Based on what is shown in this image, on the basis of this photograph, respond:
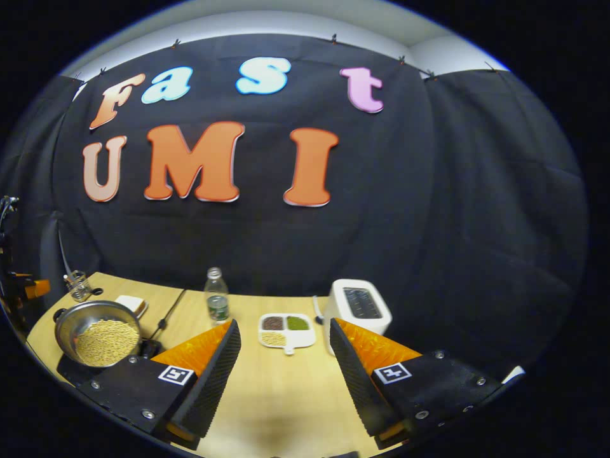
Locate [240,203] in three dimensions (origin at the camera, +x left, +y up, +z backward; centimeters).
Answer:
(17.3, 7.8, -52.5)

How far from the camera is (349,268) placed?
2.044ft

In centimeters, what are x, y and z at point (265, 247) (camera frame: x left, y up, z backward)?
(11.8, -6.4, -59.5)

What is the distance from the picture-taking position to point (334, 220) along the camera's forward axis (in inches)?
22.77

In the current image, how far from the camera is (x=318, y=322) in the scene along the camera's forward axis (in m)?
0.511

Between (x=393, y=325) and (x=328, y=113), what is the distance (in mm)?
706

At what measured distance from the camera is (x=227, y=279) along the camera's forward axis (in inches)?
25.38

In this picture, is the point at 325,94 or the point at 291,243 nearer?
the point at 325,94

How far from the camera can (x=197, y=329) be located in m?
0.396

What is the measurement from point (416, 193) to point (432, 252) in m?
0.186

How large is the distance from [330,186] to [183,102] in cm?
47.9

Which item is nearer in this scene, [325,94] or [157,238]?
[325,94]

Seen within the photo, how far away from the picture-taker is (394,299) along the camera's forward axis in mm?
538

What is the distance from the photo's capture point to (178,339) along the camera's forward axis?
1.128ft

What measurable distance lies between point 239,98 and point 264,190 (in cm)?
28.7

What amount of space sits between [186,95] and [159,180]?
0.934 feet

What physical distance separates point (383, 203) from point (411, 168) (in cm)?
14.8

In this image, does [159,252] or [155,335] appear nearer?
[155,335]

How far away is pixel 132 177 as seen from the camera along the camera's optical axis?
1.372 ft

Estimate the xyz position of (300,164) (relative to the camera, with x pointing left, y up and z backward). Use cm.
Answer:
(0.9, 18.9, -50.1)

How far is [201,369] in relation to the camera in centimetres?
5.9
